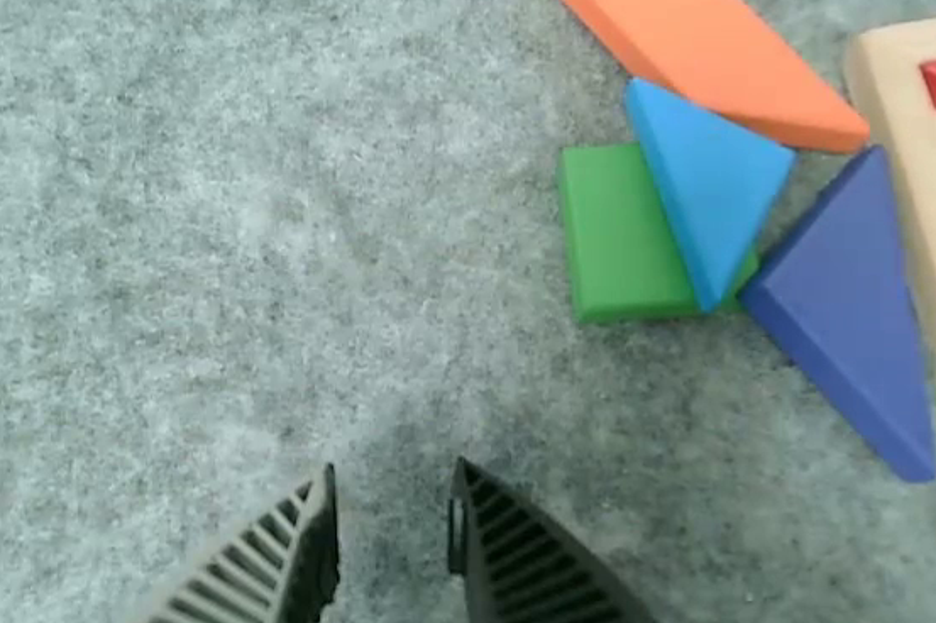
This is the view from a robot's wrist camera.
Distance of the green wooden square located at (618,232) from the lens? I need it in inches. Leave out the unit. 5.6
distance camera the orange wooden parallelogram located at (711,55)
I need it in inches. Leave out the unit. 5.8
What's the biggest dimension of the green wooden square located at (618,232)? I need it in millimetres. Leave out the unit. 34
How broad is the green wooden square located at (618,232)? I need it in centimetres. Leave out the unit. 1.8
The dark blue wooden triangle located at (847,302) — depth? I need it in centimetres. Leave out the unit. 14.1
